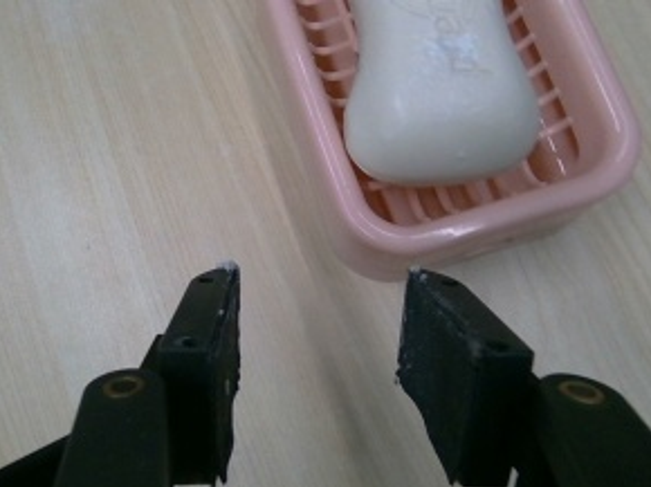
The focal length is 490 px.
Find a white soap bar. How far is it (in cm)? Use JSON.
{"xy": [441, 117], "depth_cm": 11.9}
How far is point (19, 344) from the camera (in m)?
0.167
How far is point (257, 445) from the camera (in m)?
0.155
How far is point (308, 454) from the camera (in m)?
0.154
